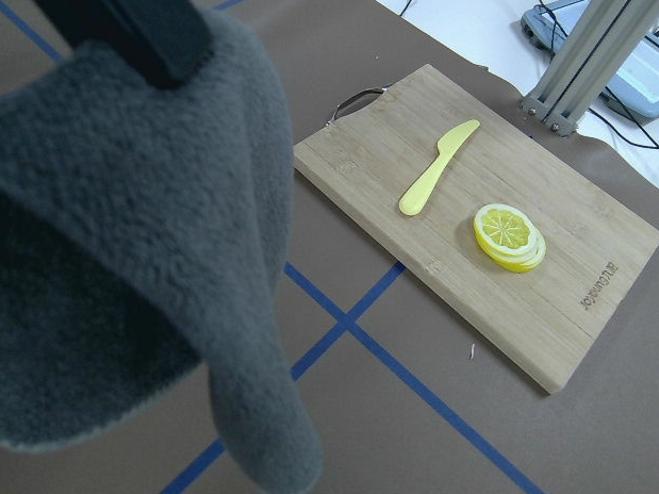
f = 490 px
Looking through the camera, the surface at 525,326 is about 428 millimetres away.
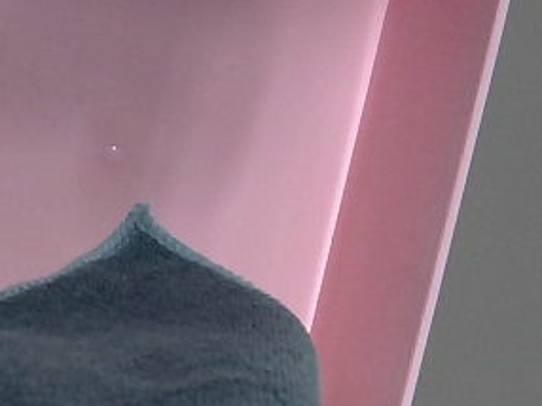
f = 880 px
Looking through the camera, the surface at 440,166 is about 351 millimetres away.
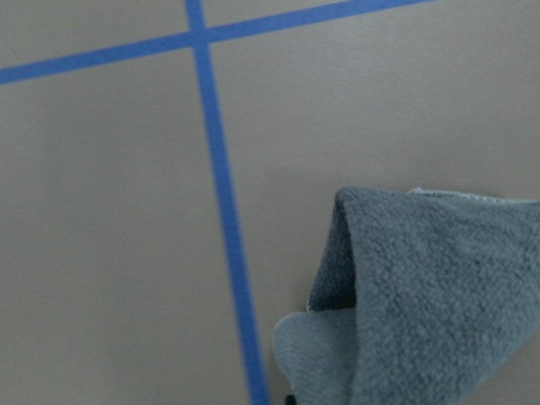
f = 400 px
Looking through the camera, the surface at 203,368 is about 211 millimetres away.
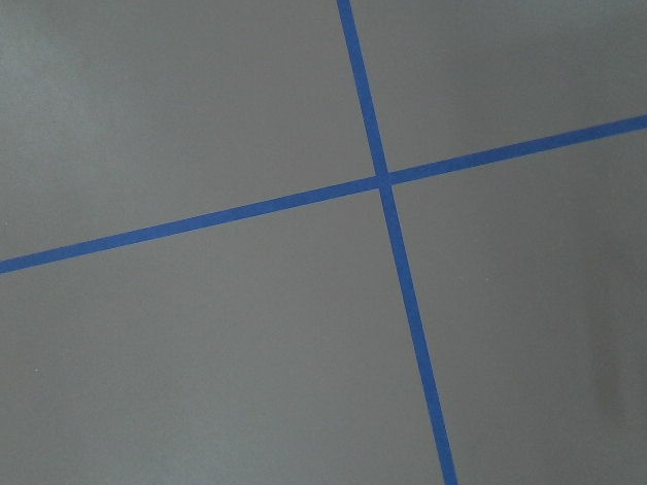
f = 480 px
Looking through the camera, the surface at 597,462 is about 363 millimetres away.
